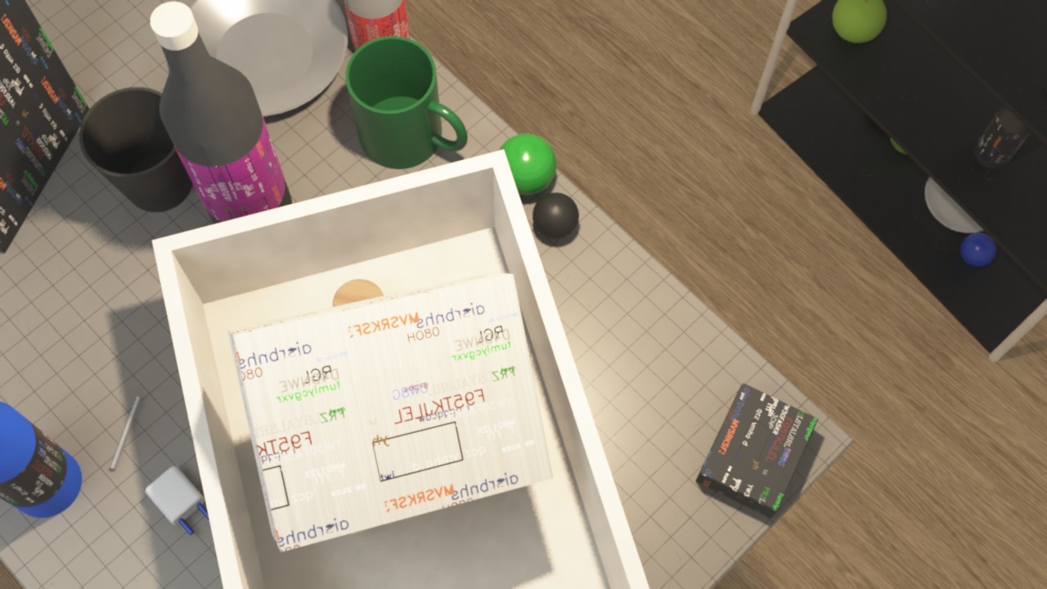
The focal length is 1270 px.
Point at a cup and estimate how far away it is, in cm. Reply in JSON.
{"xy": [134, 147], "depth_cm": 118.1}
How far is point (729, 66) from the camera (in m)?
2.328
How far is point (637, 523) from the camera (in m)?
1.073
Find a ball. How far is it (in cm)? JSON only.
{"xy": [555, 215], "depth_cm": 113.9}
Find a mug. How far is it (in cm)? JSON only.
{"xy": [396, 87], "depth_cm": 121.1}
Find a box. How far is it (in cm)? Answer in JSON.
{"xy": [390, 407], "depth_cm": 93.6}
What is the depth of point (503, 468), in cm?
96.3
